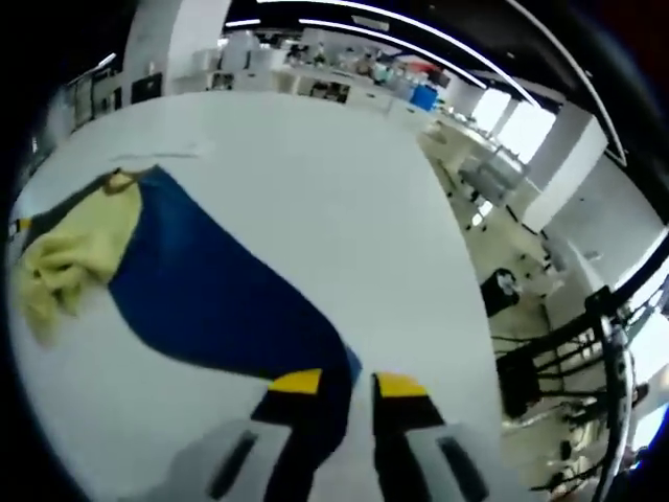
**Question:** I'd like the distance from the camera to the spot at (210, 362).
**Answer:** Approximately 132 millimetres

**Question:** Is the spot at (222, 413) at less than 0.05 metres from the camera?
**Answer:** No

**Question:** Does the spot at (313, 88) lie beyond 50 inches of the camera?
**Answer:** Yes

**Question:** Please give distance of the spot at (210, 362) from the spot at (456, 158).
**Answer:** Approximately 3484 millimetres

